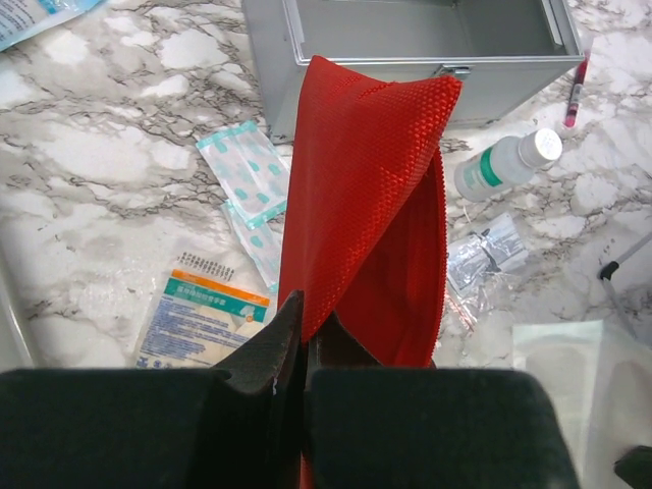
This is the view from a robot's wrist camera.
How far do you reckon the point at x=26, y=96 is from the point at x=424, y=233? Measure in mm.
The straight-line distance between the point at x=26, y=96 and the point at x=424, y=233 is 344 millimetres.
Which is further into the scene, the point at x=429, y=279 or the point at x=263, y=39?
Of the point at x=429, y=279 and the point at x=263, y=39, the one farther from the camera is the point at x=263, y=39.
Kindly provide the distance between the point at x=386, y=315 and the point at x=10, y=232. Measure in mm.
The Euclidean distance from the point at x=386, y=315 to the point at x=10, y=232 measures 295 millimetres.
